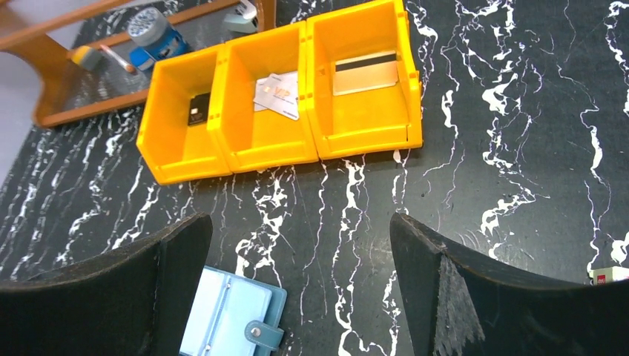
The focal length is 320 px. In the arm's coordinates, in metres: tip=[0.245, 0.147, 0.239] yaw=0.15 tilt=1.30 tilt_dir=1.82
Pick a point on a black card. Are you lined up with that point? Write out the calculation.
Black card: pixel (199, 101)
Spot straight below the gripper: (377, 276)
Error right in the picture ~ -0.261 m
Error up in the picture ~ 0.285 m
Picture right, in the arm's axes = (cos(yaw), sin(yaw)) = (cos(0.15), sin(0.15)) = (0.989, 0.149)
Picture up, in the arm's axes = (-sin(yaw), cos(yaw)) = (-0.149, 0.989)
Move = error right * picture right + error up * picture up = -0.261 * (0.989, 0.149) + 0.285 * (-0.149, 0.989) = (-0.301, 0.243) m
Goal = tip + move = (0.245, 0.147) + (-0.301, 0.243) = (-0.056, 0.390) m
Length of the move = sqrt((-0.301)**2 + 0.243**2) = 0.387 m
Lined up (within 0.02 m)? 0.387 >= 0.02, so no
